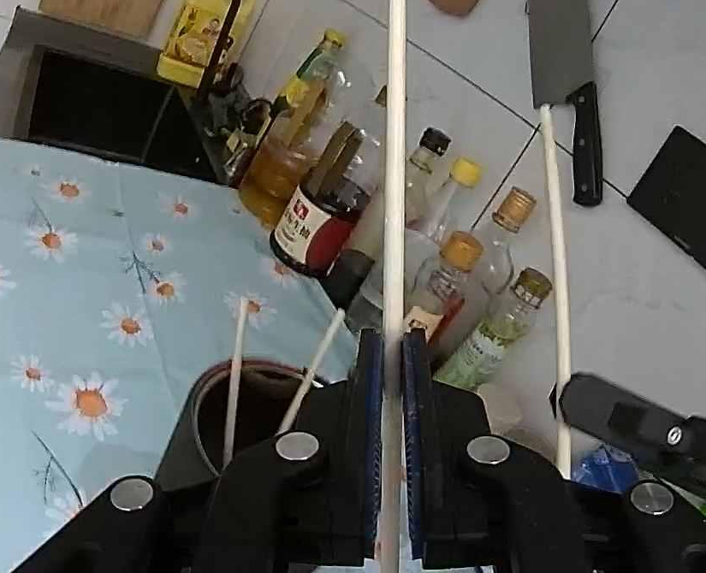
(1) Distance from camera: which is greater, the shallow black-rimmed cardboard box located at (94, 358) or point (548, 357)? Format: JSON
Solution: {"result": null}
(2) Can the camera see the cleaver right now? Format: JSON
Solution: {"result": true}
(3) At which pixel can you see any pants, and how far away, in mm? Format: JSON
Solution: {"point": null, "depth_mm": null}
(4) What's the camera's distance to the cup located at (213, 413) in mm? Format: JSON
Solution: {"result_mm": 258}
